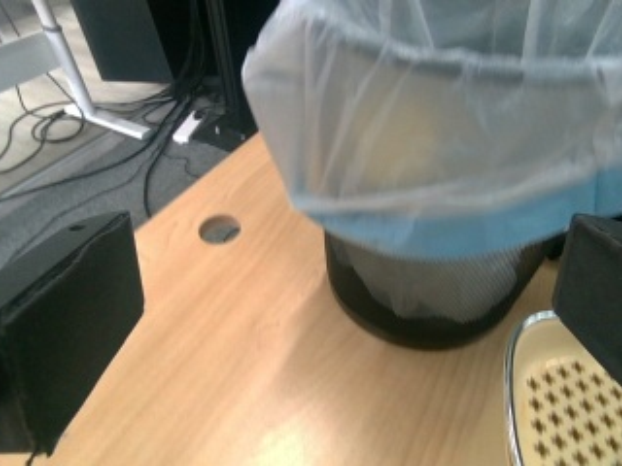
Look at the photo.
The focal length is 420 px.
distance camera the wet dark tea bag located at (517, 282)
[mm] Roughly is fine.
I can't see the wet dark tea bag here.
